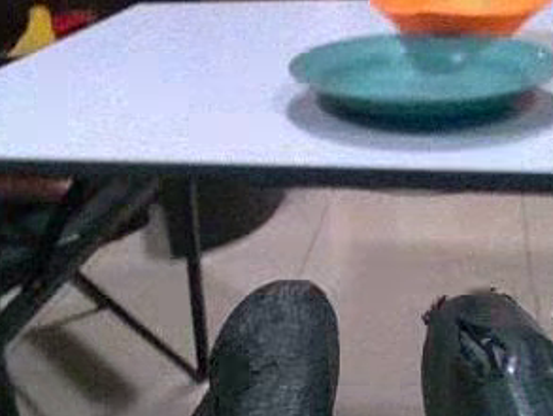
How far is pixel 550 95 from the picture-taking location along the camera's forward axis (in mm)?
641

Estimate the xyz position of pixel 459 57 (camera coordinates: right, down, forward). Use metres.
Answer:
(0.169, -0.138, 0.708)

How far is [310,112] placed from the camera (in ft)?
2.12

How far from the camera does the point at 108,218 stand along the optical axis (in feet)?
3.33

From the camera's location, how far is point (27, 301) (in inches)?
35.93

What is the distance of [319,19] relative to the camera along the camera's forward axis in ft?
3.13

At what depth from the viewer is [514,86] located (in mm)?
597

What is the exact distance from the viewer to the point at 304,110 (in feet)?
2.14

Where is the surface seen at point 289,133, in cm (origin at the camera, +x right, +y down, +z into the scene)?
(1.1, -5.8, 60.4)

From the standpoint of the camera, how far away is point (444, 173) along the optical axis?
0.52m

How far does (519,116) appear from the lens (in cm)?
60.1
